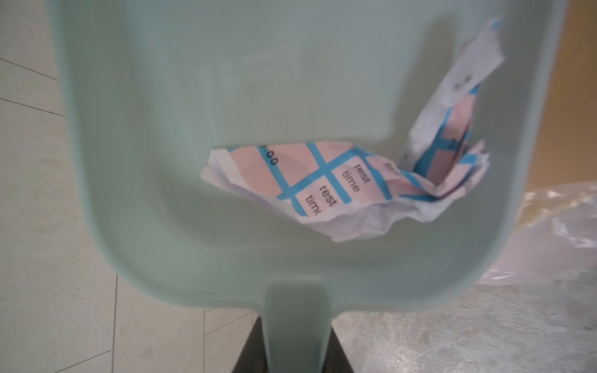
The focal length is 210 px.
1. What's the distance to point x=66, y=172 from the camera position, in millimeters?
Depth: 237 millimeters.
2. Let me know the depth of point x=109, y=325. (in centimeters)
It's about 26.1 centimeters away.
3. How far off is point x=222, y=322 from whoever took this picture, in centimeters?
That's 40.0 centimeters.
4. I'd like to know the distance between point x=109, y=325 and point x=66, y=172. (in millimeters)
Just about 181 millimeters.
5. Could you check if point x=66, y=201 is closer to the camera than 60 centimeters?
yes
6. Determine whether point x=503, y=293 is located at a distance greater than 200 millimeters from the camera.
yes
